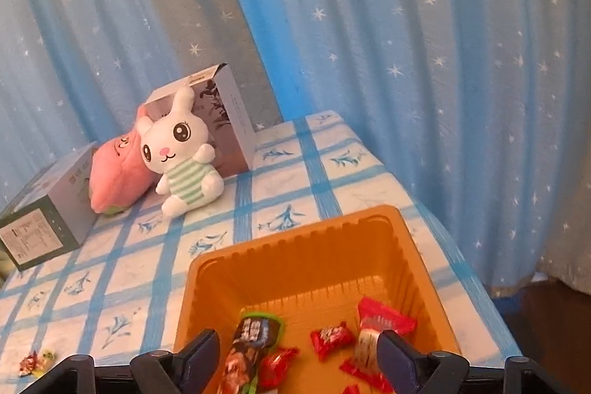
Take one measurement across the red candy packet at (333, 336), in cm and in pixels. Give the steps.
True span ≈ 3.5 cm
Edge pixels: (314, 348), (348, 329)
Apparent span = √((348 - 314)² + (348 - 329)²) = 39 px
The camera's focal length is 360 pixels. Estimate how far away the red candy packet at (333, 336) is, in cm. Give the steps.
Depth = focal length · true span / apparent span = 360 · 3.5 / 39 = 32.3 cm
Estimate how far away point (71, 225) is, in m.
0.603
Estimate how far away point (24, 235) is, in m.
0.585
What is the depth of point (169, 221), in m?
0.583
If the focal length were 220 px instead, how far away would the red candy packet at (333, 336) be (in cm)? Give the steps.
Depth = focal length · true span / apparent span = 220 · 3.5 / 39 = 19.7 cm
